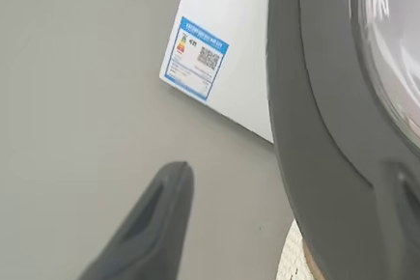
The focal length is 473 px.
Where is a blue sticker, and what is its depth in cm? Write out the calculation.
Location: (195, 57)
Endpoints: (171, 50), (218, 70)
Apparent span = √((218 - 171)² + (70 - 50)²) = 51 px
Actual span ≈ 7.2 cm
Distance = focal length · actual span / apparent span = 473 · 7.2 / 51 = 66.8 cm
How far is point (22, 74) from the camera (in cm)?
62.9
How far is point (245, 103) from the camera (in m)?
0.663
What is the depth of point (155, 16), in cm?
78.8
